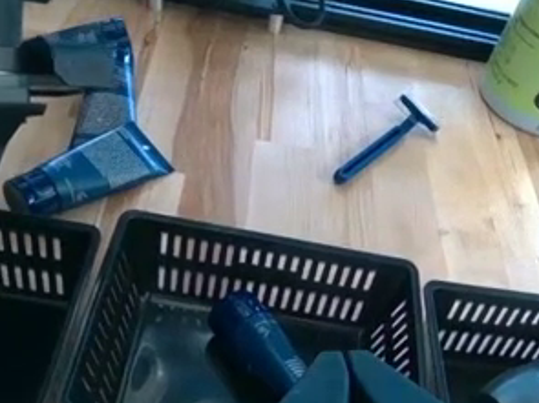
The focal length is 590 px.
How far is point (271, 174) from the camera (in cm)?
41.2
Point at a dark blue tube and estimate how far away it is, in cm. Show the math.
Location: (254, 345)
Opposite edges: (235, 365), (276, 323)
Size in the image = √((276 - 235)² + (365 - 323)²) = 59 px
Real size ≈ 2.9 cm
Distance = focal length · real size / size in the image = 590 · 2.9 / 59 = 29.0 cm
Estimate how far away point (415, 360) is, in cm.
27.7
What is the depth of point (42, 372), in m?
0.29
